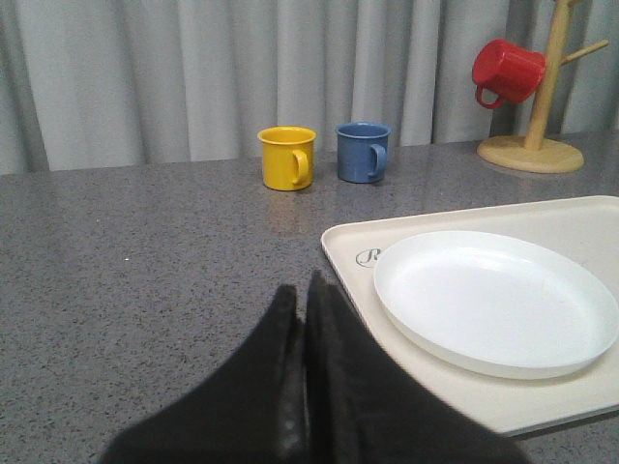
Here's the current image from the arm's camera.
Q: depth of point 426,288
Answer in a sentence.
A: The camera is separated from point 426,288 by 41.4 centimeters.
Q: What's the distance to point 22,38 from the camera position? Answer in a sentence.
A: Point 22,38 is at a depth of 62.0 centimeters.
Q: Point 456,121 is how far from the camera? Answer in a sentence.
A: The depth of point 456,121 is 82.3 centimeters.
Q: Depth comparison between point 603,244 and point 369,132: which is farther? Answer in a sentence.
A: Ranking point 603,244 and point 369,132 by depth, the farther comes out as point 369,132.
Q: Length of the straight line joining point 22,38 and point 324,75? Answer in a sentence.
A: The 3D distance between point 22,38 and point 324,75 comes to 41.5 centimeters.
